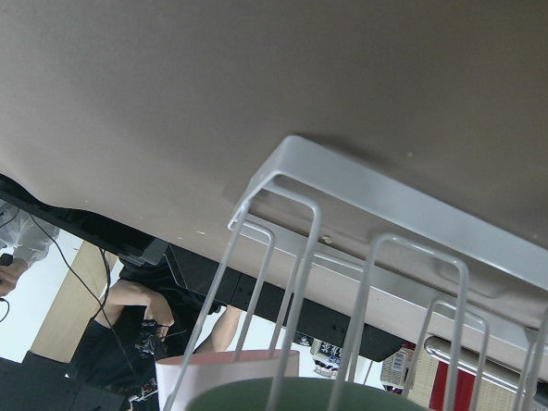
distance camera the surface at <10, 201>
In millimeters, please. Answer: 531
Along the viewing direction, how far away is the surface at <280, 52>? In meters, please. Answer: 0.105
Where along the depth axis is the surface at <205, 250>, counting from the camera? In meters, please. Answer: 0.505
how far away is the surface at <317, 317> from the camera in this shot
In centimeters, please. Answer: 62.8
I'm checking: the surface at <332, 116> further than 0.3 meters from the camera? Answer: No.
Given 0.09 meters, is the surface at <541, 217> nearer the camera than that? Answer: No.
